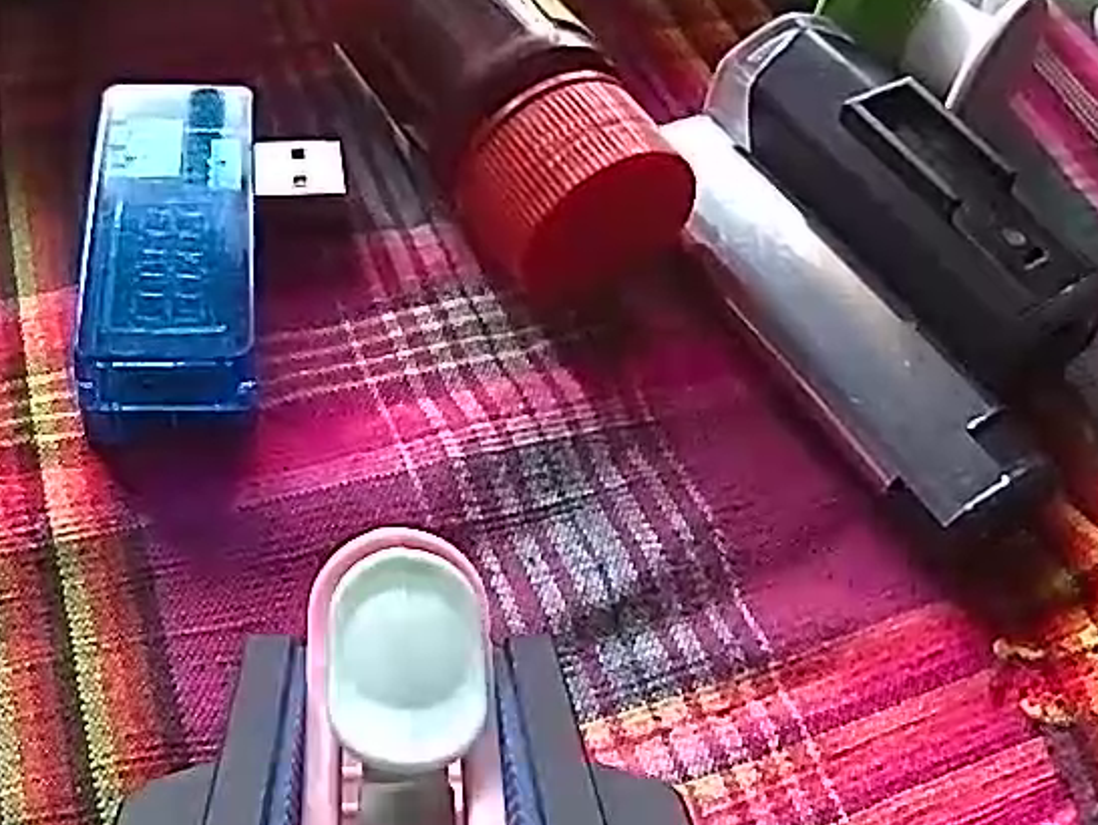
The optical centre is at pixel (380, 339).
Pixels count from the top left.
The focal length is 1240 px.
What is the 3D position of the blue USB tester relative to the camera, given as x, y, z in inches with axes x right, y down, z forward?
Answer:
(-1.1, -0.5, 6.0)
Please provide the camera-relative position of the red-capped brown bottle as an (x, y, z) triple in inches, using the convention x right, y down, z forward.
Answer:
(0.6, -1.3, 6.1)
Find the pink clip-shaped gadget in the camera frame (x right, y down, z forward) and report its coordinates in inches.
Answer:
(0.0, 1.4, 4.0)
